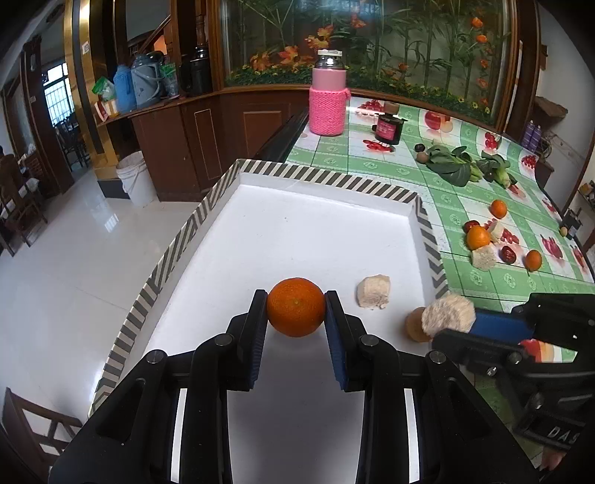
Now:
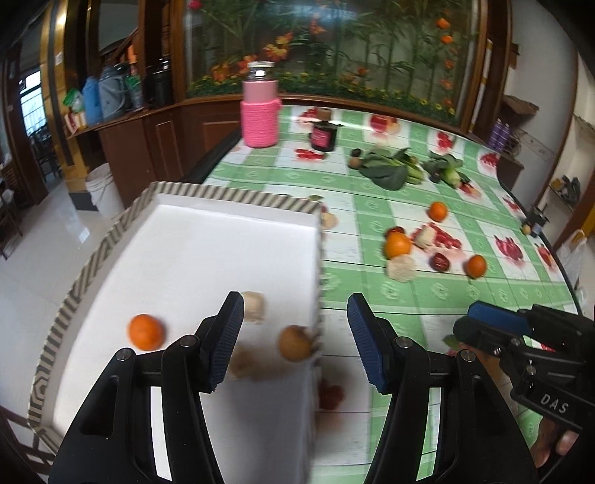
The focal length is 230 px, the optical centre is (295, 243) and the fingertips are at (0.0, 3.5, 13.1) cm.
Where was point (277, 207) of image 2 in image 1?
[376, 194]
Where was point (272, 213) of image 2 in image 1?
[369, 200]
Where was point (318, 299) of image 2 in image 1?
[441, 283]
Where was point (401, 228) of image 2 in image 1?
[476, 222]
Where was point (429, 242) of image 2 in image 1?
[499, 236]
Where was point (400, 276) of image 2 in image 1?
[483, 265]
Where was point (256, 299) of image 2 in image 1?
[387, 282]
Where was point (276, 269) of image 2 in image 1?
[385, 255]
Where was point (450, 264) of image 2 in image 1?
[516, 257]
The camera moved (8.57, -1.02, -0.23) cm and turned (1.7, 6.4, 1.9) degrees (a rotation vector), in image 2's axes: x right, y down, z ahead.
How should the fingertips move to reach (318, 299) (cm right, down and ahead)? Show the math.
Same point in image 1: (441, 283)
Lens distortion: too large to triangulate
Depth ≈ 17.9 cm
Right of the camera = (x − centre x) × depth ÷ focal length = (318 − 295) × 17.9 ÷ 230 = 1.8 cm
Down from the camera = (y − centre y) × depth ÷ focal length = (299 − 243) × 17.9 ÷ 230 = 4.4 cm
Offset = (right, down, depth) − fingertips = (1.8, 4.4, 17.9) − (0.0, 3.5, 13.1) = (1.8, 0.9, 4.8) cm
Would closing now pinch that exact spot? no
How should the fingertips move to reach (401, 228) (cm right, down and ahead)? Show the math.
Same point in image 1: (476, 222)
Lens distortion: too large to triangulate
Depth ≈ 27.2 cm
Right of the camera ≈ 13.6 cm
Down from the camera ≈ -1.9 cm
Offset = (right, down, depth) − fingertips = (13.6, -1.9, 27.2) − (0.0, 3.5, 13.1) = (13.6, -5.4, 14.1) cm
Would closing now pinch that exact spot? no
